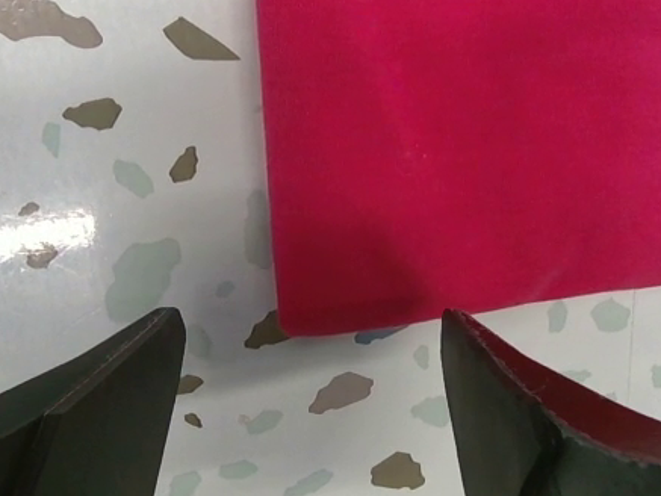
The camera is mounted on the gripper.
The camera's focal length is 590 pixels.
Are the gripper fingertips closer than 6 centimeters to the fabric seen at column 539, row 68?
[A] Yes
[B] No
B
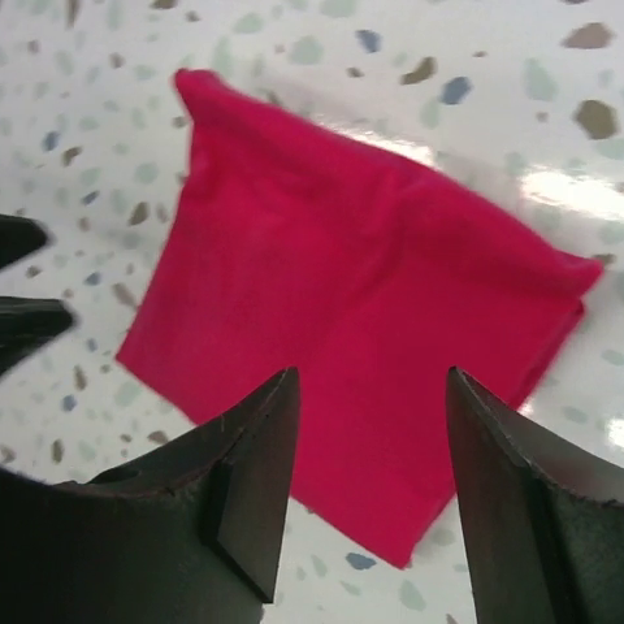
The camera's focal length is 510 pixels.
Are the gripper fingertips closer than 10 centimeters to the fabric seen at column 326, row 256?
[A] No
[B] Yes
A
